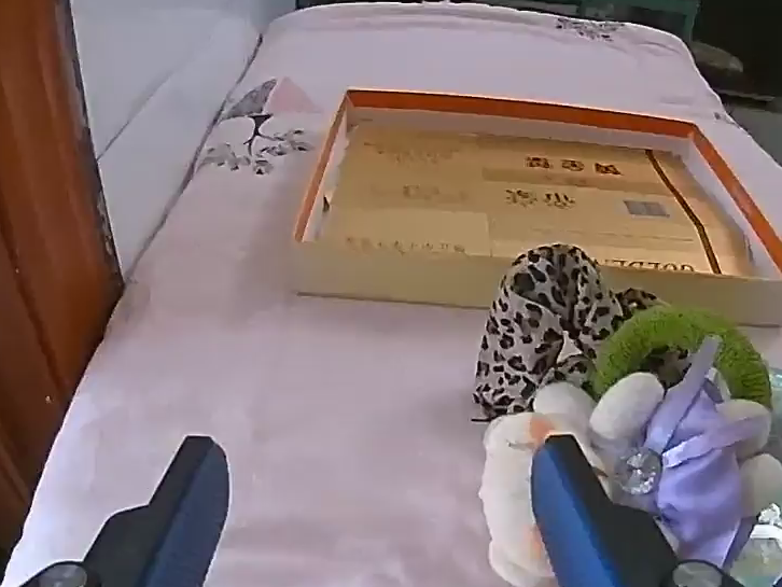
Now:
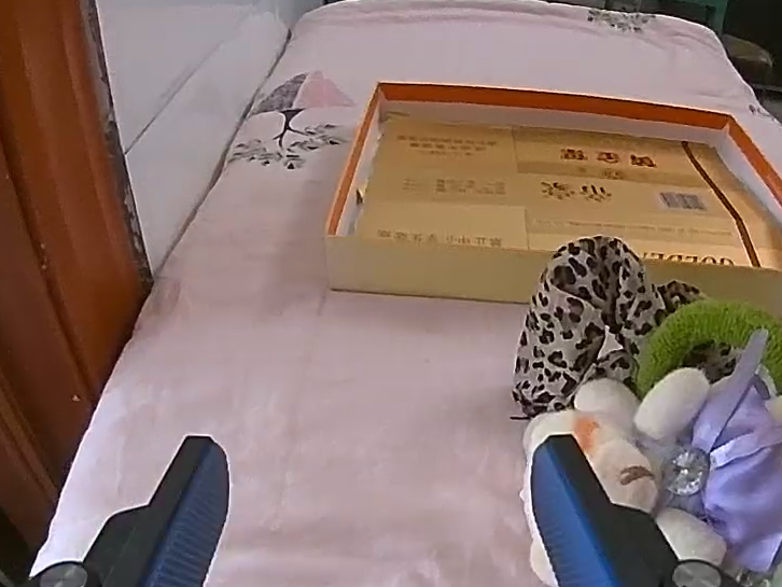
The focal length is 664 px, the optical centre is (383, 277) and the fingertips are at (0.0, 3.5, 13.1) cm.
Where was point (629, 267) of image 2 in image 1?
[587, 274]
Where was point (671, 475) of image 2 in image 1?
[625, 475]
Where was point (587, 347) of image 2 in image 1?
[546, 351]
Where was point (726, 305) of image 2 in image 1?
[682, 311]
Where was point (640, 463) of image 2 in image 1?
[594, 464]
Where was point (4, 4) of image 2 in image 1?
out of view
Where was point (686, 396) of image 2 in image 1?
[640, 400]
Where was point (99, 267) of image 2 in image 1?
[72, 271]
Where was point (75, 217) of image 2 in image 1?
[49, 221]
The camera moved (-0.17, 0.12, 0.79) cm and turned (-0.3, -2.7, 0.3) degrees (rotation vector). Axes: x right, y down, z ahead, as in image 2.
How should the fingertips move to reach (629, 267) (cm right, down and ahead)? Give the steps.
In image 1: (587, 274)
Lens distortion: small
With the camera's turn undone = (587, 274) rotated by (0.3, 2.7, -0.3) degrees = (622, 269)
Shift in x = 622 - 629 = -7 px, too small to triangulate
Estimated depth ~ 26.6 cm
Right of the camera ~ 10.4 cm
Down from the camera ~ -0.4 cm
From the fingertips = (right, down, depth) - fingertips = (10.4, -0.4, 26.6) - (0.0, 3.5, 13.1) = (10.4, -3.9, 13.5) cm
Would closing now pinch that exact spot? no
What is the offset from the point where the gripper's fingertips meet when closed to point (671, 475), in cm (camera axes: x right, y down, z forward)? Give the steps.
In image 1: (625, 475)
Lens distortion: too large to triangulate
Estimated depth ~ 19.0 cm
Right of the camera ~ 9.2 cm
Down from the camera ~ 6.3 cm
From the fingertips = (right, down, depth) - fingertips = (9.2, 6.3, 19.0) - (0.0, 3.5, 13.1) = (9.2, 2.8, 5.9) cm
Would closing now pinch that exact spot? no
